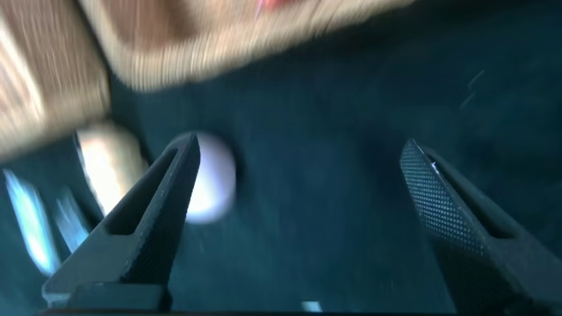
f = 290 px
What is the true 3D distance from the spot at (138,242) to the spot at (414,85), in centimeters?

Looks like 19.8 cm.

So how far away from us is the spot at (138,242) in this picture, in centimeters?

The camera is 7.4 cm from the spot at (138,242).

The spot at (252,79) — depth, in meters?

Around 0.234 m.

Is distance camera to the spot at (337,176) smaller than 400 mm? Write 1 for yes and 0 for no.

1

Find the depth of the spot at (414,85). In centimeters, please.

Somewhere near 20.1 cm.

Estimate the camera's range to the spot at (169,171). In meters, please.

Roughly 0.099 m from the viewpoint.

